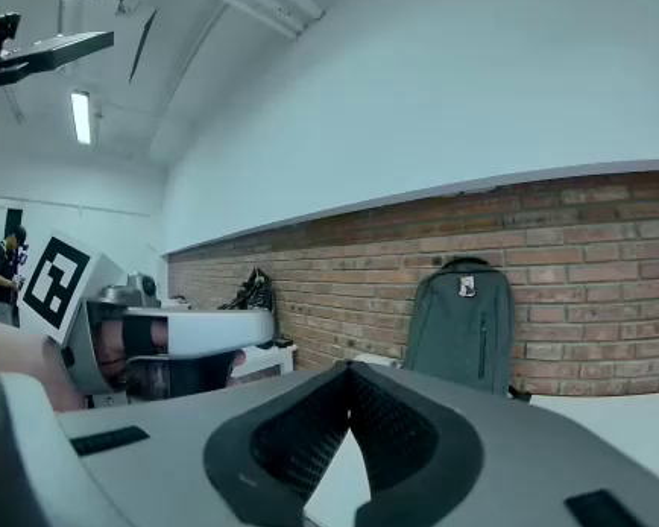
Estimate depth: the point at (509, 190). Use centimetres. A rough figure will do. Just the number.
59
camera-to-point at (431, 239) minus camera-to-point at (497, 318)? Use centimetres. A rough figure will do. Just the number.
26
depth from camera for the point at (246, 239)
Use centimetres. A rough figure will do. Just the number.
164
